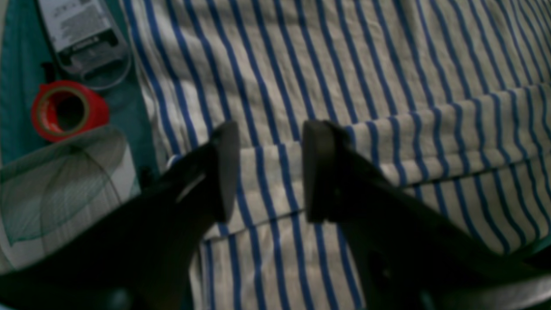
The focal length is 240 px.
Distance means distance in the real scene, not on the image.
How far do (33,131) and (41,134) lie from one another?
2.4 cm

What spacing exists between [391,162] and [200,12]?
8.06 inches

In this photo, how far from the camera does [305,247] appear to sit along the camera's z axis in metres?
0.19

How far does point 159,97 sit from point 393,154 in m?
0.20

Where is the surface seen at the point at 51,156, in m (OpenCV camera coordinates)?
(-0.172, 0.001, 0.182)

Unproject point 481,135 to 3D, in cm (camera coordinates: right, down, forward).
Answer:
(18.2, -1.7, 20.7)

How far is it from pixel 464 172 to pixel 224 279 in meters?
0.22

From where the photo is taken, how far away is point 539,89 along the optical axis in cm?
21.4

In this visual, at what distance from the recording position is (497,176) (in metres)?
0.21

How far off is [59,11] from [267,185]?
209 mm

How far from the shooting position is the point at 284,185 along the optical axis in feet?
0.64

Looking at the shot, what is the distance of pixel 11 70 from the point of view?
19.7 cm

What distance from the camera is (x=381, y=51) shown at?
0.21 m

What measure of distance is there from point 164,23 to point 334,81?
0.15 meters

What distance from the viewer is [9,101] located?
195 mm

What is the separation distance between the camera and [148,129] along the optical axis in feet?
0.65

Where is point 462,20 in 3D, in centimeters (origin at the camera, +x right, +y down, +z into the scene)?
(17.4, -12.5, 21.8)

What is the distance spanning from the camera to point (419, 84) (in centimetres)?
21.0
